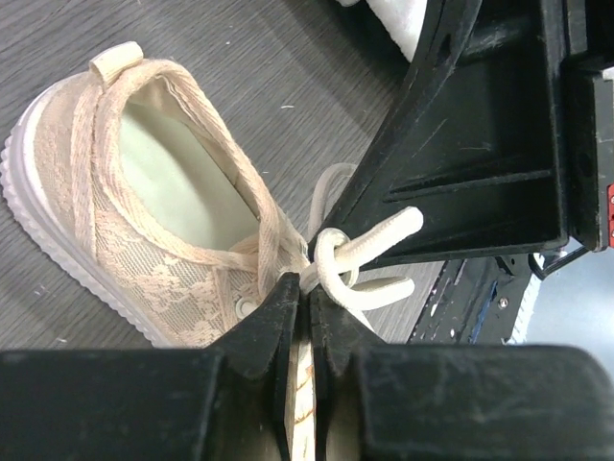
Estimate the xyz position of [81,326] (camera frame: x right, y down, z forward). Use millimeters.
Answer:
(-97, 41, 178)

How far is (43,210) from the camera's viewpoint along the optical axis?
0.14 metres

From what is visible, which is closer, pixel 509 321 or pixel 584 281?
pixel 509 321

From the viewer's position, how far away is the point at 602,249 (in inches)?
4.44

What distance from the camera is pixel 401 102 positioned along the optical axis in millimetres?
130

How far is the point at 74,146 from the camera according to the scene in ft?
0.40

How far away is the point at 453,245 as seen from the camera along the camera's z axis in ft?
0.44

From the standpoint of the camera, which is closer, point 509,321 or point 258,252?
point 258,252

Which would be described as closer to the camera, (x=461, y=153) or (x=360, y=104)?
(x=461, y=153)

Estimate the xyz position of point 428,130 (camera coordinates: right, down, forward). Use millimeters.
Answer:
(36, -30, 122)

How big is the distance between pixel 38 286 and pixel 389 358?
0.595ft

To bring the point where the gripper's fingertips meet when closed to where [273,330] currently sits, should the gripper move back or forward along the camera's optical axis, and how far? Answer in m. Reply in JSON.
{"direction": "back", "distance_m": 0.058}

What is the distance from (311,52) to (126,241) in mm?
206

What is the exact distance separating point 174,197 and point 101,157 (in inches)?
1.27

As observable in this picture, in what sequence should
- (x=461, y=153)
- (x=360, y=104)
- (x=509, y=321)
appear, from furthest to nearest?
1. (x=509, y=321)
2. (x=360, y=104)
3. (x=461, y=153)

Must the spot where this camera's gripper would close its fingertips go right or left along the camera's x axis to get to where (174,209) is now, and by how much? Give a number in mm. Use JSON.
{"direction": "left", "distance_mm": 46}

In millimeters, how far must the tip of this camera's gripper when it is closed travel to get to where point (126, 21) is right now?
166

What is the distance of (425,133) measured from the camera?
0.403ft

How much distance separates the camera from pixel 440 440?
0.03 m

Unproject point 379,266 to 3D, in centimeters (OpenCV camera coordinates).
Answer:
(2.5, 1.2, 14.1)

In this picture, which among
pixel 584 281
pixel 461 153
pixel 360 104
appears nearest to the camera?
pixel 461 153

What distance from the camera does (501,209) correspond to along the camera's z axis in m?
0.13

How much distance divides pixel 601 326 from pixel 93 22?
596 mm

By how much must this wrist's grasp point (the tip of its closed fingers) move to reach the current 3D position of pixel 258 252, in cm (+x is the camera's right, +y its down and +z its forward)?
(-1.6, -1.1, 0.3)

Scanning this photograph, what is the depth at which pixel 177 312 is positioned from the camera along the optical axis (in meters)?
0.14

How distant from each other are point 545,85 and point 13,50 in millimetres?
205

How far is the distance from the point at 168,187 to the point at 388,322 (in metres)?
0.19
